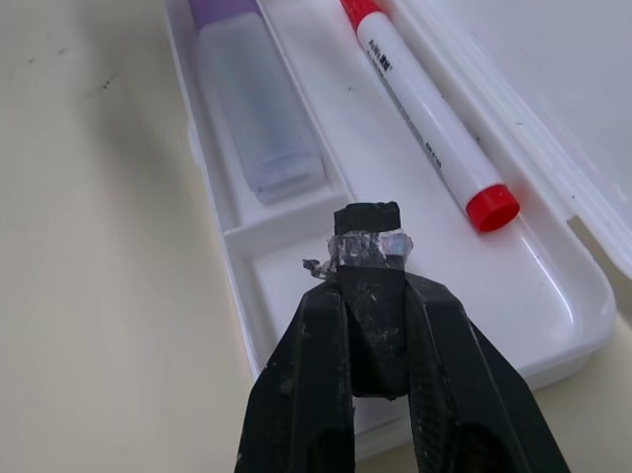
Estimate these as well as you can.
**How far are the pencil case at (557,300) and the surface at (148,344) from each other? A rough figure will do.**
That's roughly 121 mm.

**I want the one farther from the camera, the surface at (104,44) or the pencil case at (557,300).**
The surface at (104,44) is the more distant one.

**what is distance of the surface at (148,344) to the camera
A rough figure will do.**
136 mm, roughly.

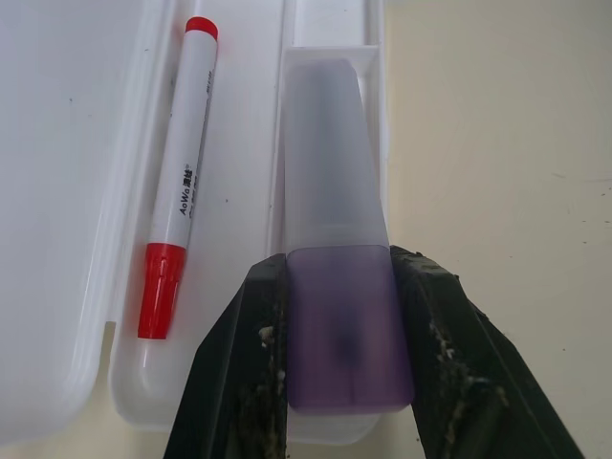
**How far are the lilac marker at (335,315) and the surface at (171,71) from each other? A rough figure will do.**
That's roughly 136 mm.

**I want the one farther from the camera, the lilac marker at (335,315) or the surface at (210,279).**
The surface at (210,279) is the more distant one.

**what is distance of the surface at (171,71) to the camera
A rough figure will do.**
162 mm, roughly.

